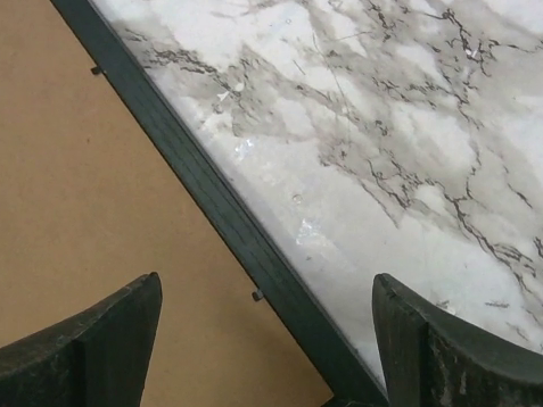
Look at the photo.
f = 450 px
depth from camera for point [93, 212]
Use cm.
22.4
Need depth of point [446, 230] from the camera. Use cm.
19.1
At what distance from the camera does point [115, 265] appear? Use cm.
21.7
